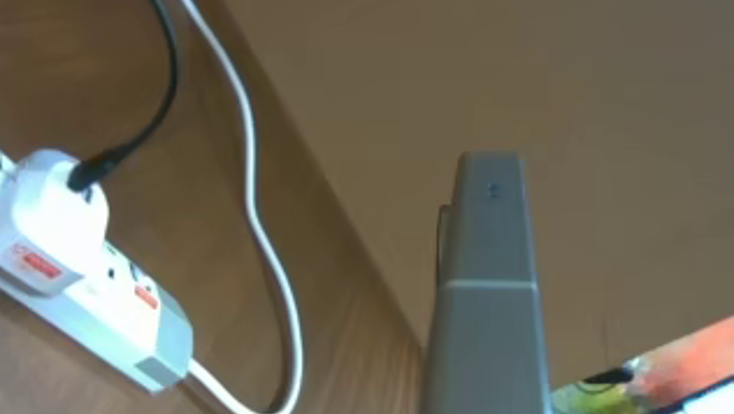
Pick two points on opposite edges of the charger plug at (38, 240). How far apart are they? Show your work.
True size ≈ 4.9 cm
Opposite edges: (14, 277), (72, 190)
Size in pixels = √((72 − 14)² + (277 − 190)²) = 105 px
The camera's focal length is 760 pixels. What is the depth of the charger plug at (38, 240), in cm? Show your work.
Distance from the camera = focal length × true size ÷ size in pixels = 760 × 4.9 ÷ 105 = 35.5 cm
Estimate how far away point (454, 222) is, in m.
0.085
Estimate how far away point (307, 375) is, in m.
0.666
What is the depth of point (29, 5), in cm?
49.7
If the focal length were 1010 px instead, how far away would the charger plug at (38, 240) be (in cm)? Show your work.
Distance from the camera = focal length × true size ÷ size in pixels = 1010 × 4.9 ÷ 105 = 47.1 cm
